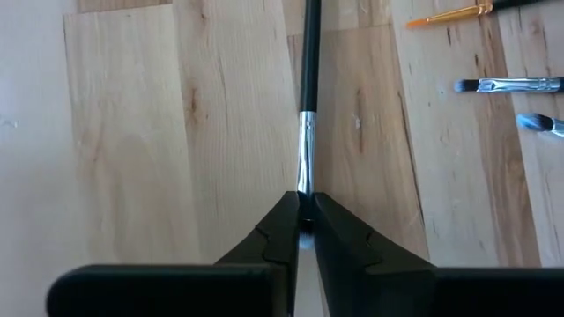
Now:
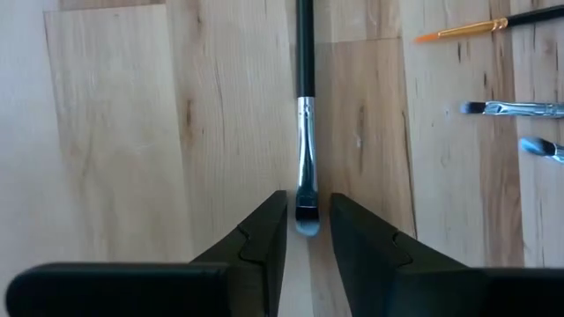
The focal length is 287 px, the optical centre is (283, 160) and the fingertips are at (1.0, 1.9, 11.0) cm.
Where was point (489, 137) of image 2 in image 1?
[486, 114]
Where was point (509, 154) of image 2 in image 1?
[509, 130]
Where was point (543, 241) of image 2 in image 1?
[554, 219]
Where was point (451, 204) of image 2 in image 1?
[455, 182]
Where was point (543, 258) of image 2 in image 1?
[556, 237]
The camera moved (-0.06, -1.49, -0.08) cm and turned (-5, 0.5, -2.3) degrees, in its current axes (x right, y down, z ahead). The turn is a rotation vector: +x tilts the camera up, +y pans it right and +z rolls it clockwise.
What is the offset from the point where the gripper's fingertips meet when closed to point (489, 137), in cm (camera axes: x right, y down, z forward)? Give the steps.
Match in image 1: (486, 114)
Lens distortion: small
With the camera's turn undone = (486, 114) rotated by (5, -0.5, 2.3) degrees = (488, 97)
Shift in y = 97 − 137 = -40 px
Pixels from centre = 97 − 160 = -63 px
Depth = (focal length × move down − pixels from centre × move ahead) ÷ shift = (287 × (-1.49) − (-63) × (-0.08)) ÷ (-40) = (-427.63 − 5.04) ÷ (-40) = -432.67 ÷ (-40) = 10.8 cm
Right of the camera ≈ 7.9 cm
Down from the camera ≈ -0.9 cm
Offset = (right, down, depth) − fingertips = (7.9, -0.9, 10.8) − (1.0, 1.9, 11.0) = (6.9, -2.8, -0.2) cm
If I closed now, would that point be between the fingertips? no
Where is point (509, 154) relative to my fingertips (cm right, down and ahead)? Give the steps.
Match in image 1: (509, 130)
Lens distortion: small
With the camera's turn undone = (509, 130) rotated by (5, -0.5, 2.3) degrees = (509, 114)
Shift in y = 114 − 154 = -40 px
Pixels from centre = 114 − 160 = -46 px
Depth = (focal length × move down − pixels from centre × move ahead) ÷ shift = (287 × (-1.49) − (-46) × (-0.08)) ÷ (-40) = (-427.63 − 3.68) ÷ (-40) = -431.31 ÷ (-40) = 10.8 cm
Right of the camera ≈ 8.7 cm
Down from the camera ≈ -0.2 cm
Offset = (right, down, depth) − fingertips = (8.7, -0.2, 10.8) − (1.0, 1.9, 11.0) = (7.7, -2.1, -0.2) cm
If I closed now, would that point be between the fingertips? no
